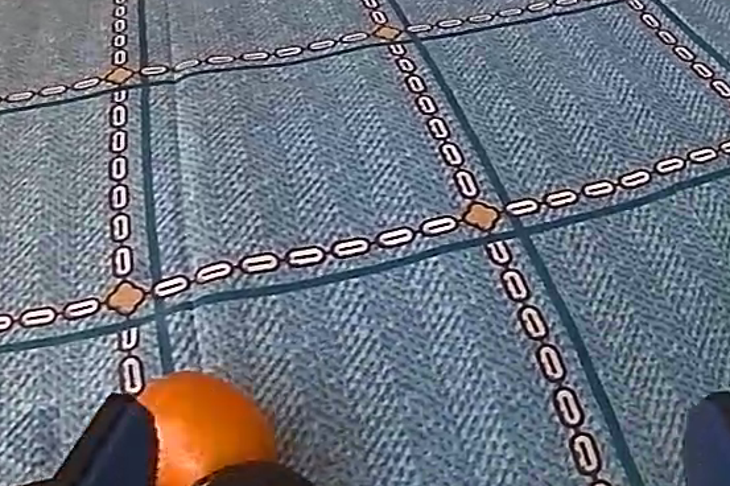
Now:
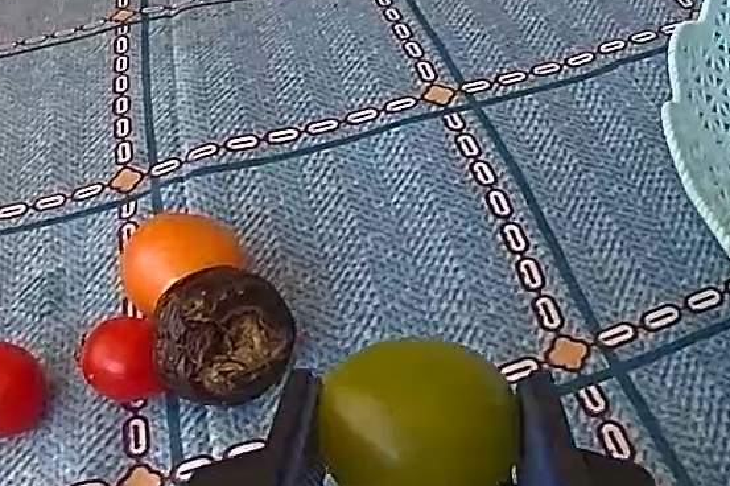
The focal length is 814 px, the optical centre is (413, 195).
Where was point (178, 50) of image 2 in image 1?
[184, 130]
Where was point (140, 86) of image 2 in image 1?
[140, 174]
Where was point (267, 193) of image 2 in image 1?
[289, 331]
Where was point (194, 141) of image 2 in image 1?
[204, 256]
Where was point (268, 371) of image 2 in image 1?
out of view
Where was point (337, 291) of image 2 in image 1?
[372, 466]
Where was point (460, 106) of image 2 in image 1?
[505, 232]
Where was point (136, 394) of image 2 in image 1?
out of view
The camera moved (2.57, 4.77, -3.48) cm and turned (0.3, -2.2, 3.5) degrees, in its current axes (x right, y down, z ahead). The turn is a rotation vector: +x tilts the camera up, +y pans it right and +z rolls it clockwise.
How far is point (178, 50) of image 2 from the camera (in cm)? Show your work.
In image 1: (184, 130)
Lens distortion: too large to triangulate
Estimated depth ≈ 36.1 cm
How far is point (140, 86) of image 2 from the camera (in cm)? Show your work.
In image 1: (140, 174)
Lens distortion: too large to triangulate
Estimated depth ≈ 34.2 cm
